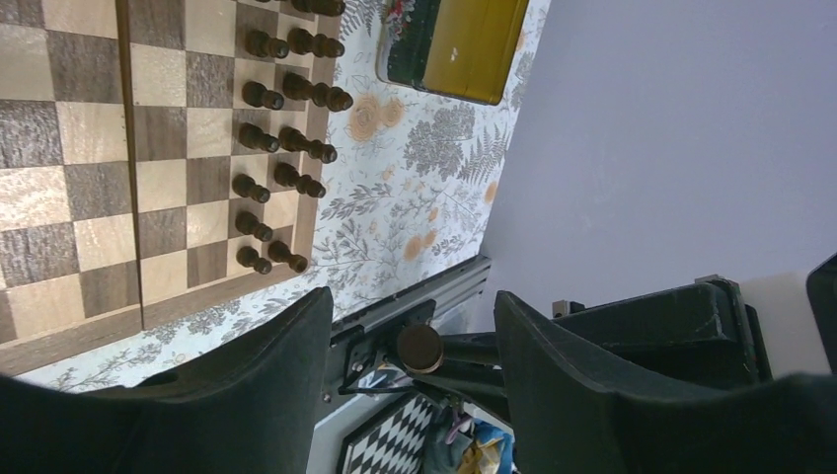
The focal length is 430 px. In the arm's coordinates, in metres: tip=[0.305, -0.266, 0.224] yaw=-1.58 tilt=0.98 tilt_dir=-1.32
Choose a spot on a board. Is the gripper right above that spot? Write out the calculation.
Board: at (68, 251)
Where the gripper would land: (141, 157)
Gap right in the image ≈ -0.051 m
Gap up in the image ≈ -0.034 m
Image right, in the arm's axes = (cos(yaw), sin(yaw)) = (cos(-1.58), sin(-1.58)) = (-0.009, -1.000)
Image up, in the arm's axes = (-sin(yaw), cos(yaw)) = (1.000, -0.009)
Move = gap right × image right + gap up × image up = -0.051 × (-0.009, -1.000) + (-0.034) × (1.000, -0.009) = (-0.034, 0.051) m
Goal = tip + move = (0.305, -0.266) + (-0.034, 0.051) = (0.271, -0.215) m
Length of the move = √((-0.034)² + 0.051²) = 0.061 m
Lined up (within 0.02 m)? 0.061 ≥ 0.02, so no
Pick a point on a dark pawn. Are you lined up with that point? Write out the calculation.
Dark pawn: at (260, 98)
Where the gripper would land: (141, 157)
Gap right in the image ≈ 0.074 m
Gap up in the image ≈ 0.015 m
Image right, in the arm's axes = (cos(yaw), sin(yaw)) = (cos(-1.58), sin(-1.58)) = (-0.009, -1.000)
Image up, in the arm's axes = (-sin(yaw), cos(yaw)) = (1.000, -0.009)
Move = gap right × image right + gap up × image up = 0.074 × (-0.009, -1.000) + 0.015 × (1.000, -0.009) = (0.014, -0.074) m
Goal = tip + move = (0.305, -0.266) + (0.014, -0.074) = (0.319, -0.340) m
Length of the move = √(0.014² + (-0.074)²) = 0.075 m
Lined up (within 0.02 m)? 0.075 ≥ 0.02, so no
